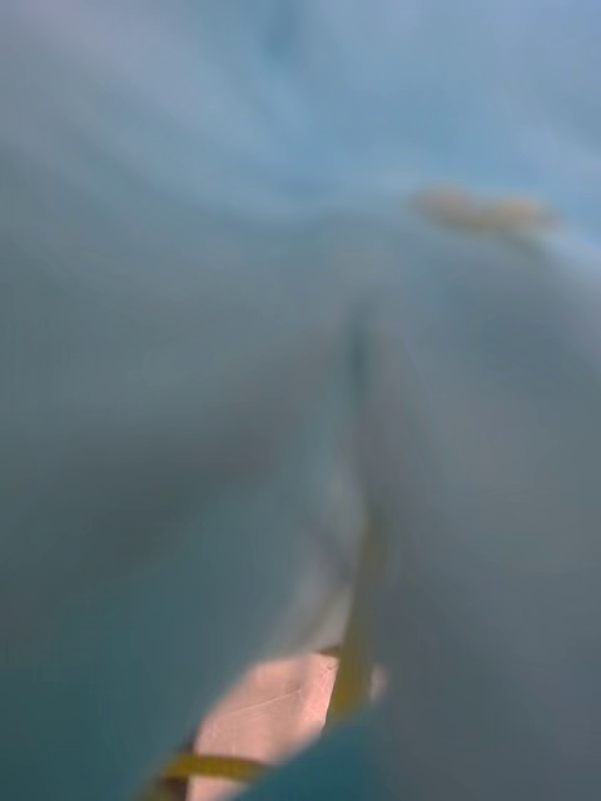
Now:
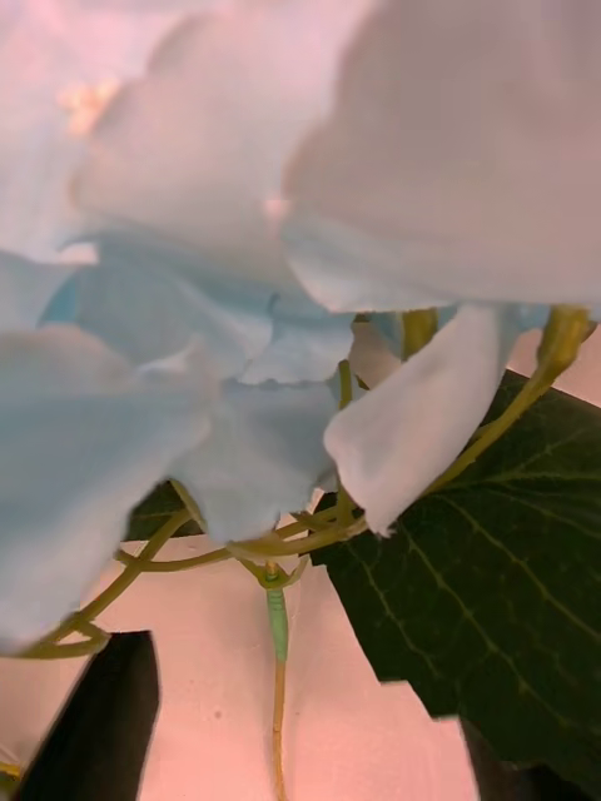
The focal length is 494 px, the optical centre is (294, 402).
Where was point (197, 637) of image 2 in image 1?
out of view
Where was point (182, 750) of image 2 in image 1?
out of view
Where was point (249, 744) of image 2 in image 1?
out of view
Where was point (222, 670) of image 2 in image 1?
out of view
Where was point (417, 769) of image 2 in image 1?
out of view
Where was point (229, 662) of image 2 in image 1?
out of view
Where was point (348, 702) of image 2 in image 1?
out of view
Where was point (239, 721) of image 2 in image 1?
out of view
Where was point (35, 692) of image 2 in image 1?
out of view
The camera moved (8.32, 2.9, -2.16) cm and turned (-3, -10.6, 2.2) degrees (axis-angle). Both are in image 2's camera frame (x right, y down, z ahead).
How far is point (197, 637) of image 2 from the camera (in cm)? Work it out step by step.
Same point in image 1: out of view, so can't triangulate
Depth by eye ≈ 14.6 cm
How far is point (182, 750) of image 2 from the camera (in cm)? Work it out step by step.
Same point in image 1: out of view, so can't triangulate
Depth by eye ≈ 16.3 cm
